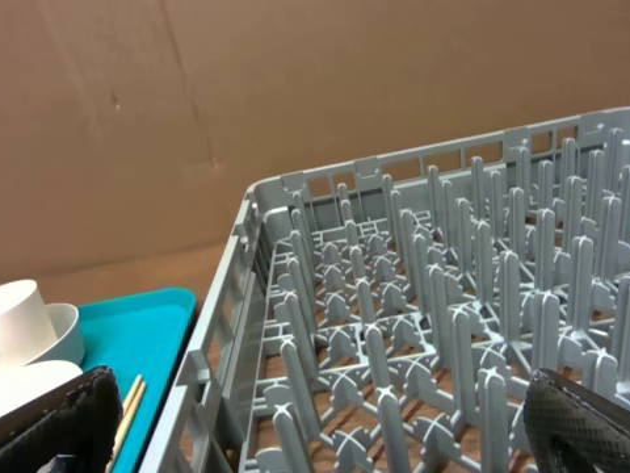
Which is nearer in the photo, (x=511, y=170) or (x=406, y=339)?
(x=406, y=339)

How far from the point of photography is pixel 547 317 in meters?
0.26

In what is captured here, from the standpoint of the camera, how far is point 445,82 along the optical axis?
1.822 ft

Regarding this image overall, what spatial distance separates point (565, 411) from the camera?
7.9 centimetres

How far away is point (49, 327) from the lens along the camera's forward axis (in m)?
0.43

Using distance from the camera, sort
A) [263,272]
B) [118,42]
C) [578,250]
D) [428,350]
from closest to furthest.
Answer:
1. [578,250]
2. [428,350]
3. [263,272]
4. [118,42]

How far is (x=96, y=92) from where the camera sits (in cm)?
55.4

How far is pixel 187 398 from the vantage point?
217 mm

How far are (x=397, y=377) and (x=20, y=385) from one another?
0.31 m

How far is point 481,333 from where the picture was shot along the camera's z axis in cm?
34.5

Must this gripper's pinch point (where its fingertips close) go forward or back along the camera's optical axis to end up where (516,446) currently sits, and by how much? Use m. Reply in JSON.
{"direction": "forward", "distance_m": 0.157}

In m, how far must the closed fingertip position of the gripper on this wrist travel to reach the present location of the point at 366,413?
0.23

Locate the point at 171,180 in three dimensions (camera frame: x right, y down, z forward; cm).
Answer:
(-20.5, -8.0, 60.9)

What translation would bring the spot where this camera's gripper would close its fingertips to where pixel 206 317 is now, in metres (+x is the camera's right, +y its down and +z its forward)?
(-0.072, 0.018, 0.184)

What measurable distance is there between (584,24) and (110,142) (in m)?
0.64

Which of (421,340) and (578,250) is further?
(421,340)

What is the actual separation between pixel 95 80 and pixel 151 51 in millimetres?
86

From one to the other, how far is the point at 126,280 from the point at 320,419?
16.43 inches

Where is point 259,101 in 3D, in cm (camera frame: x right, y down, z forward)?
(-7.4, -17.8, 56.2)

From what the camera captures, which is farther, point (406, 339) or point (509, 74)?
point (509, 74)

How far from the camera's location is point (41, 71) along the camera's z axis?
0.54 meters

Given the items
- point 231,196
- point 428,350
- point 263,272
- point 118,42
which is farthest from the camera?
point 231,196

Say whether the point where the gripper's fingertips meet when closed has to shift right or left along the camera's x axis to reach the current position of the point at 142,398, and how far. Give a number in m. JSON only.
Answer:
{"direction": "left", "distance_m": 0.152}

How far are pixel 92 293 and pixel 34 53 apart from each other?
0.32m

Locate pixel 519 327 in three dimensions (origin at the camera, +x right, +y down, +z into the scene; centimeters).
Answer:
(15.7, 7.0, 32.4)

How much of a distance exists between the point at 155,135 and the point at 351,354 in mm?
411

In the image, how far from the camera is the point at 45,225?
2.095ft
